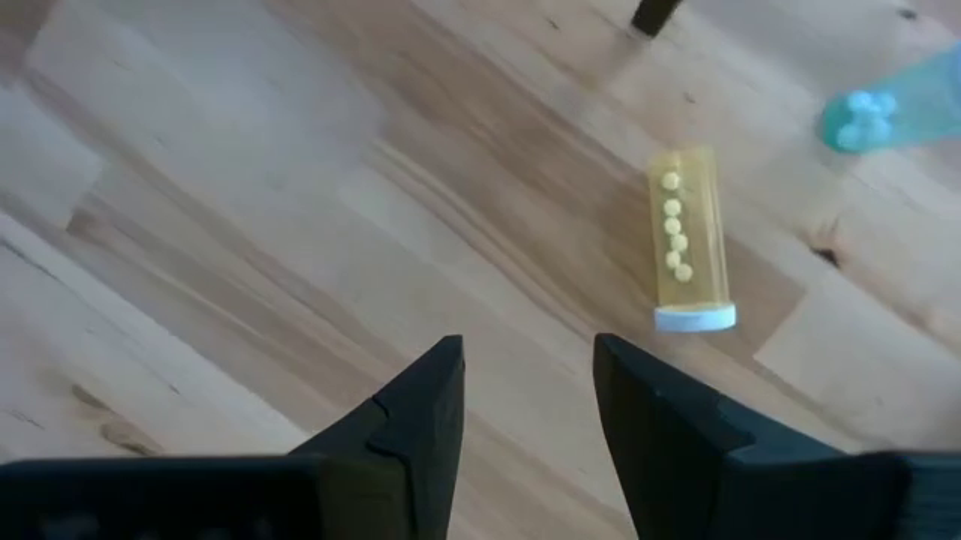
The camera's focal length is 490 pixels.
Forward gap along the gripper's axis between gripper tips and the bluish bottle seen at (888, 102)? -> 0.08 m
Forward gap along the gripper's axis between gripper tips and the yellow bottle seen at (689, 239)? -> 0.08 m
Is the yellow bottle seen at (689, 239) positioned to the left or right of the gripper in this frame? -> right
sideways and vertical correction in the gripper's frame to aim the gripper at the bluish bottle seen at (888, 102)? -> 0.13 m right / 0.05 m up
